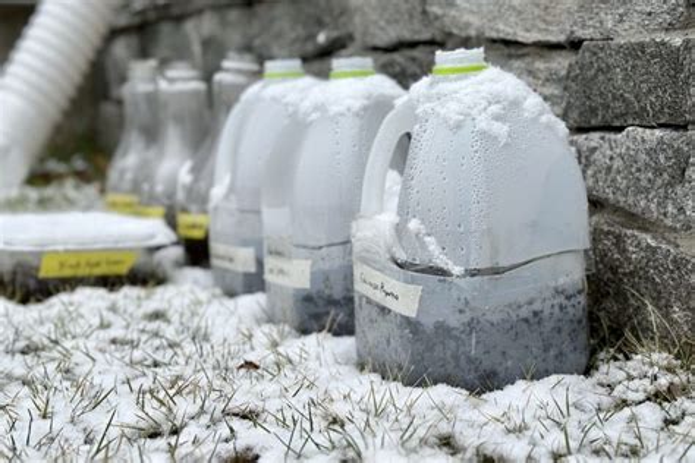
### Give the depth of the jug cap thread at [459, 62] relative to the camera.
~108.2 cm

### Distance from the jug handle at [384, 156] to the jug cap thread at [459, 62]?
~9.4 cm

